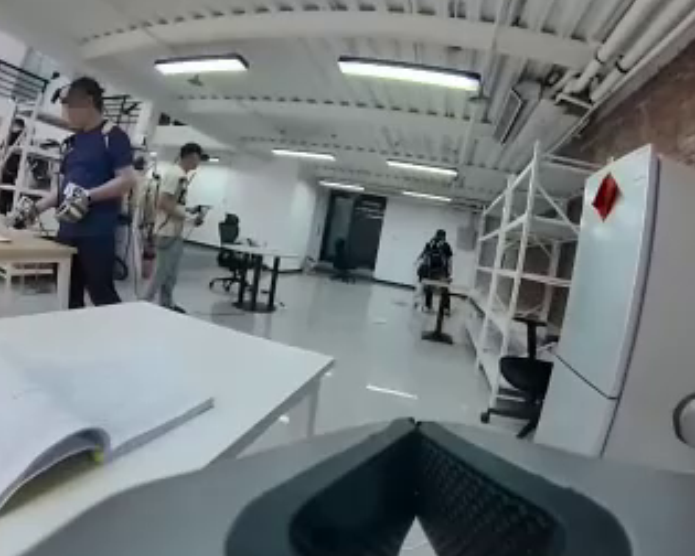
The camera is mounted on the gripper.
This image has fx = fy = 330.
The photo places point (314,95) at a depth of 417 centimetres.
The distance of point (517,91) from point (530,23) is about 73 centimetres.
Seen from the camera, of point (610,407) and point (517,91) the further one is point (517,91).
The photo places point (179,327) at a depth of 78 centimetres.
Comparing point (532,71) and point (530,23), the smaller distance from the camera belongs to point (530,23).
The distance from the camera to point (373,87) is 358 centimetres.
